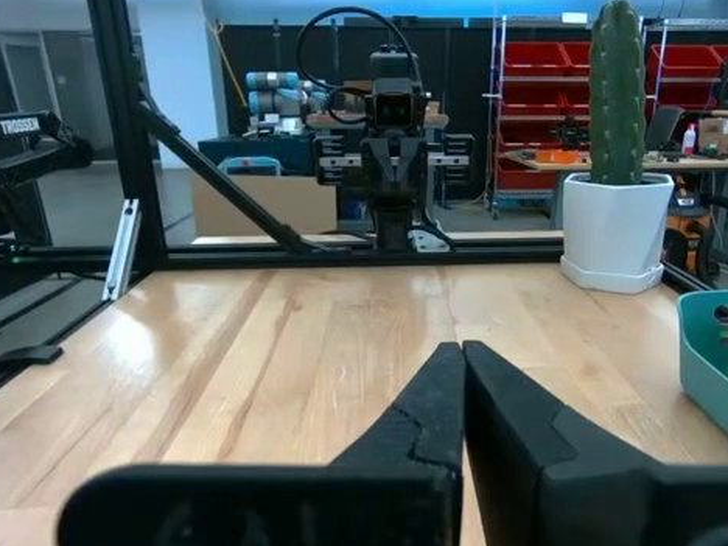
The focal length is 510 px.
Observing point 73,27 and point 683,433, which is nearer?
point 683,433

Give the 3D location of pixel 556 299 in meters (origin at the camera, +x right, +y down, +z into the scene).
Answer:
(0.238, 0.033, 0.609)

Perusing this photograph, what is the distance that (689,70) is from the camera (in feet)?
11.274

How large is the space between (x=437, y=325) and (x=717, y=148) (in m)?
2.814

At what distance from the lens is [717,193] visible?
2.550m

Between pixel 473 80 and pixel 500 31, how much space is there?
36.7 centimetres

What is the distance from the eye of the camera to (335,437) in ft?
1.255

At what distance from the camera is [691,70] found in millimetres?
3435

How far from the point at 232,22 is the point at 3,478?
12.870ft

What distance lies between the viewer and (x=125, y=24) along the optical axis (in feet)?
2.081

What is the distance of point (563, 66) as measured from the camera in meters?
3.546

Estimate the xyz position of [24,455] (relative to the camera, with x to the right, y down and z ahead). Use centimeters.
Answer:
(-24.4, 13.1, 38.5)

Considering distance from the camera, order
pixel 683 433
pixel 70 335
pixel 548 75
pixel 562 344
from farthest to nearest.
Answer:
pixel 548 75 > pixel 70 335 > pixel 562 344 > pixel 683 433

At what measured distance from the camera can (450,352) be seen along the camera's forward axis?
9.9cm

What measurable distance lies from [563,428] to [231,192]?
628 mm

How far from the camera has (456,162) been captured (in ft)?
1.929

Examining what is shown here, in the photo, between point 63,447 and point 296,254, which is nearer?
point 63,447

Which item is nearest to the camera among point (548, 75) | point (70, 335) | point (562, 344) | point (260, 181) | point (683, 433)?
point (683, 433)

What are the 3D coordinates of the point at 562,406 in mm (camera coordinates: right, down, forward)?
(29, 20, 72)

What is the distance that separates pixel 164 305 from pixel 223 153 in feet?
4.476

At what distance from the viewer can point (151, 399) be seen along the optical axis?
17.51 inches

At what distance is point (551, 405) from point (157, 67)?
435.5 centimetres

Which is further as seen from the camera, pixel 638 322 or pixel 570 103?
pixel 570 103
